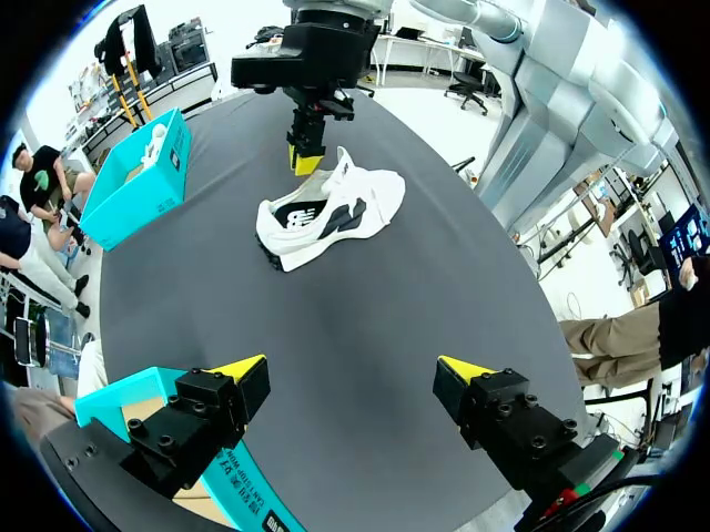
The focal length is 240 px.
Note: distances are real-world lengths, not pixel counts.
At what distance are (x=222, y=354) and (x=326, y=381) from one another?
174 mm

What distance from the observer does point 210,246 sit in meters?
0.40

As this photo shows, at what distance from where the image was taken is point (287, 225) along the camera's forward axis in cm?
35.8

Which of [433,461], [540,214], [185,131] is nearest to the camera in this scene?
[433,461]

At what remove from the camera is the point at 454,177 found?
51.7 centimetres

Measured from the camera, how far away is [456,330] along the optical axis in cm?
36.1

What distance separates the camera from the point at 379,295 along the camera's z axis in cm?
37.9

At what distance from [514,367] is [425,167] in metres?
0.49

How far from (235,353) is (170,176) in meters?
0.42

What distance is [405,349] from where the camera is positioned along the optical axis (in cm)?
34.6

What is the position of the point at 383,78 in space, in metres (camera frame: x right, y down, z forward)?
(0.389, -2.508, 2.251)

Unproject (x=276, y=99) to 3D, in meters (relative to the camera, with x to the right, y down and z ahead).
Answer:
(-0.283, -0.639, 0.662)

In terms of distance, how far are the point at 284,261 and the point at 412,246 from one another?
0.748 ft

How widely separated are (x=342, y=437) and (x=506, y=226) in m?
0.90

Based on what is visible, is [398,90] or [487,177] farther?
[398,90]

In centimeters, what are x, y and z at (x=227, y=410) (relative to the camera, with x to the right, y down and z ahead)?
(-4.3, 4.8, 6.2)

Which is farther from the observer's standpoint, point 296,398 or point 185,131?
point 185,131

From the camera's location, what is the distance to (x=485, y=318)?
1.222ft

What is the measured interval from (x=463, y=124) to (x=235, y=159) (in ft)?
8.35

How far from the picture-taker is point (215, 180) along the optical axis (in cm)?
47.0

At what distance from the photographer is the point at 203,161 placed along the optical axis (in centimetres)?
50.1

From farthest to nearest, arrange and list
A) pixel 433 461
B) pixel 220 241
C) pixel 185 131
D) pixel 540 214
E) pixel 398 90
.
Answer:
pixel 398 90 > pixel 540 214 > pixel 185 131 > pixel 220 241 > pixel 433 461

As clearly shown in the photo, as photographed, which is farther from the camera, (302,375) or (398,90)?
(398,90)
